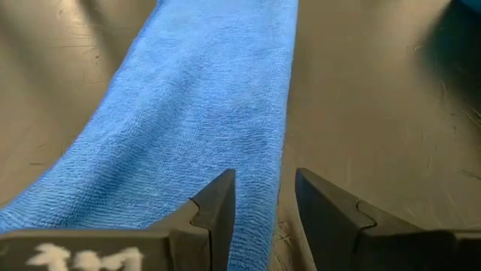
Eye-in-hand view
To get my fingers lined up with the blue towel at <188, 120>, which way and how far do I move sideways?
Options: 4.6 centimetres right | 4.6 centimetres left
4.6 centimetres left
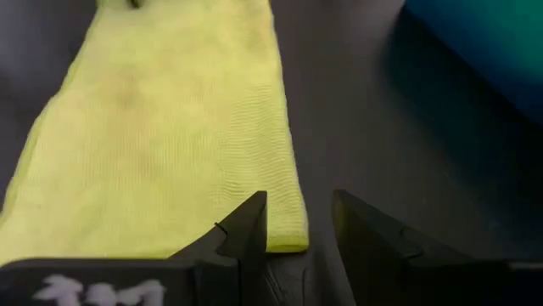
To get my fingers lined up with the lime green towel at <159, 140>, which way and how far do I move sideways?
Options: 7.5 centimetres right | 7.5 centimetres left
7.5 centimetres left
